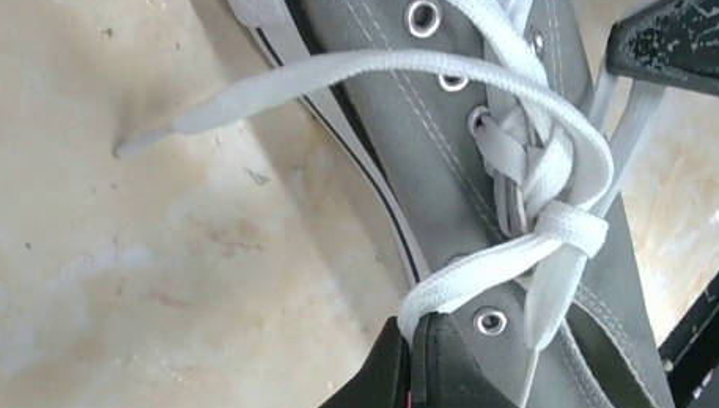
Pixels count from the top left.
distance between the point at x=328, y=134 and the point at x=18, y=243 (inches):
3.2
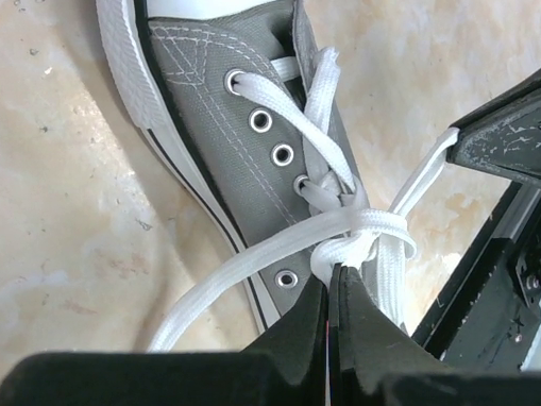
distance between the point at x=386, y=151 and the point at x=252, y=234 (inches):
5.5
